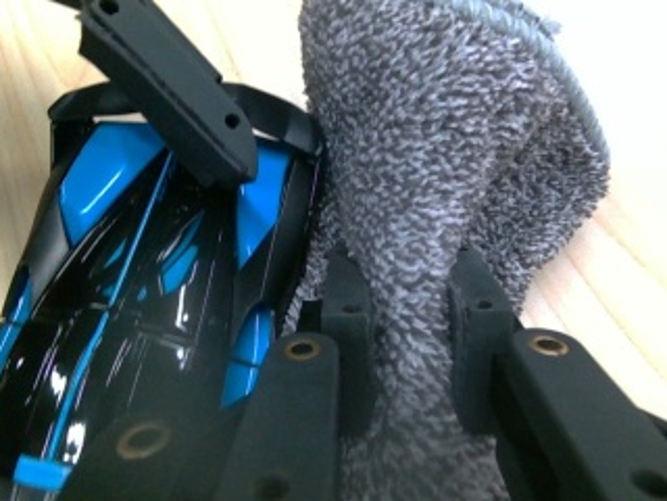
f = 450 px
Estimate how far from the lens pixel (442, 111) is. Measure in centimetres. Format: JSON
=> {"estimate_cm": 6.9}
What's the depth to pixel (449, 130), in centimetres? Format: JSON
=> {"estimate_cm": 6.9}
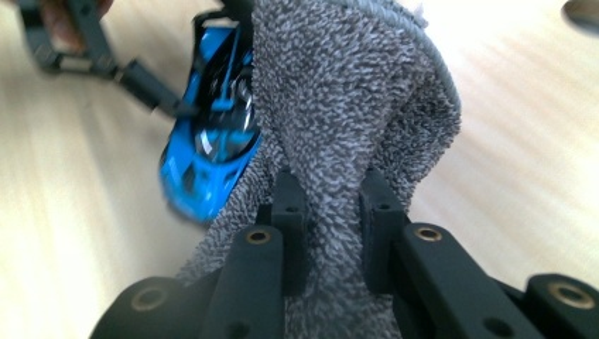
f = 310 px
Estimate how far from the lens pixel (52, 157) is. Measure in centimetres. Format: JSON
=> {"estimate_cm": 20.4}
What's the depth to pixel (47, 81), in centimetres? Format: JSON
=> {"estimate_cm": 23.8}
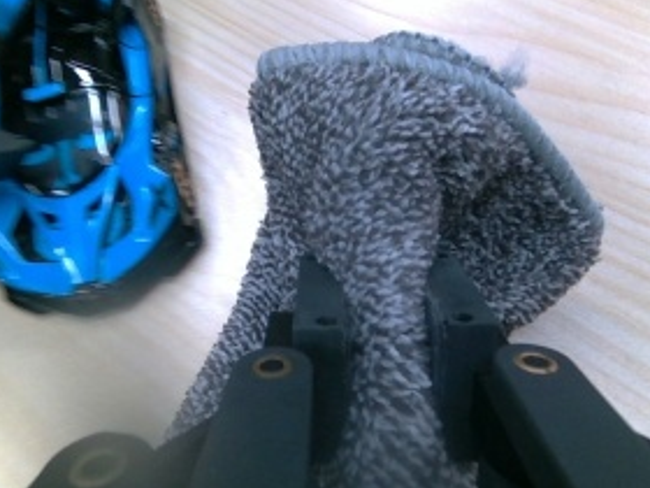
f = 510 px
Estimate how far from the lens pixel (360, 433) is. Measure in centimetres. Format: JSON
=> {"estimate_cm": 7.4}
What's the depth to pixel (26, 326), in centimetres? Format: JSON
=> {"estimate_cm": 16.2}
